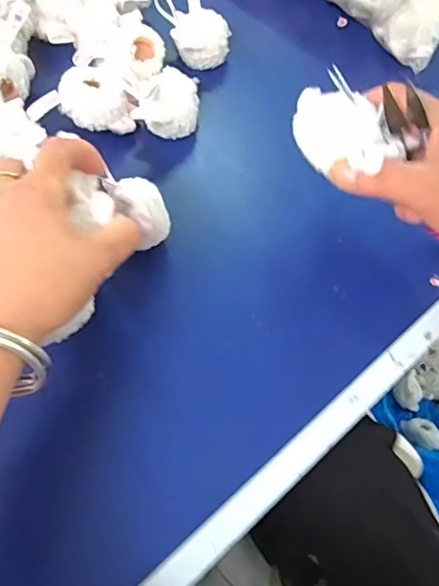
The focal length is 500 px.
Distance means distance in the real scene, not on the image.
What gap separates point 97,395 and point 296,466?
0.147 metres

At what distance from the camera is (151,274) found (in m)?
0.390

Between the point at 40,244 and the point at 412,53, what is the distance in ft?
1.344

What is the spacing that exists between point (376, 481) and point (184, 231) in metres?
0.248

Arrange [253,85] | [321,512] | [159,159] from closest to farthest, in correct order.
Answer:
1. [321,512]
2. [159,159]
3. [253,85]

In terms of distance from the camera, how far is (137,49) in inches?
17.44

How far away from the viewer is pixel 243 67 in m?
0.501

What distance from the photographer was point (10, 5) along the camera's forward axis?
438mm

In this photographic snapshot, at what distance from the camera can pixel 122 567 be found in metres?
0.337

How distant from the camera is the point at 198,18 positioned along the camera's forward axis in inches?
18.52

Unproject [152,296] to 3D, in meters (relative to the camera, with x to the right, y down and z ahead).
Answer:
(-0.052, 0.003, 0.387)

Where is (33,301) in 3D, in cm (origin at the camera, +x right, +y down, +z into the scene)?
(-9.5, 0.4, 25.8)

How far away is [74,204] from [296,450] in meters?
0.219

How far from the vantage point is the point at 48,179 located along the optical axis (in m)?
0.293

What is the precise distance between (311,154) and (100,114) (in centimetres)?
20.6

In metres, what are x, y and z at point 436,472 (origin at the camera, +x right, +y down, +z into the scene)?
(0.326, 0.270, 0.757)

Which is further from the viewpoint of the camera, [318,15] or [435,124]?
[318,15]

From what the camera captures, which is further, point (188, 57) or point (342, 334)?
point (188, 57)

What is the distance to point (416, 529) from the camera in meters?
0.390

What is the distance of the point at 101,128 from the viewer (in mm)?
433

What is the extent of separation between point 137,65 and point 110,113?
0.055 metres

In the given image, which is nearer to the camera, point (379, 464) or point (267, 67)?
point (379, 464)

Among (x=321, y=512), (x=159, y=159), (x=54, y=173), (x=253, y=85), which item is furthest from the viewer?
(x=253, y=85)
